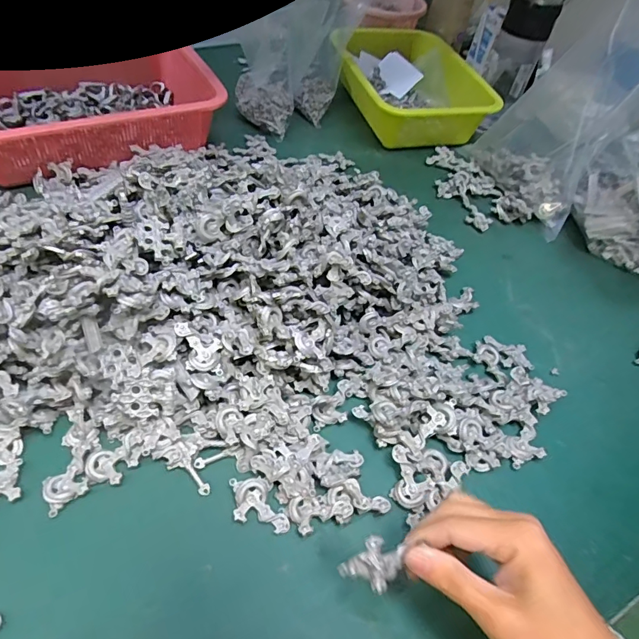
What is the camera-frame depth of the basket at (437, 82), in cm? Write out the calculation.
Edge pixels: (348, 94), (499, 95)
Actual size parallel to the image plane ≈ 23.7 cm
Size in the image = sqrt((499 - 348)^2 + (95 - 94)^2) = 151 px
Focal length ≈ 460 px
Depth = focal length * actual size / size in the image = 460 * 23.7 / 151 = 72.2 cm
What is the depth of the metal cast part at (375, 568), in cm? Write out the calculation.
Edge pixels: (338, 566), (387, 590)
Actual size parallel to the image plane ≈ 3.0 cm
Size in the image = sqrt((387 - 338)^2 + (590 - 566)^2) = 55 px
Depth = focal length * actual size / size in the image = 460 * 3.0 / 55 = 25.1 cm
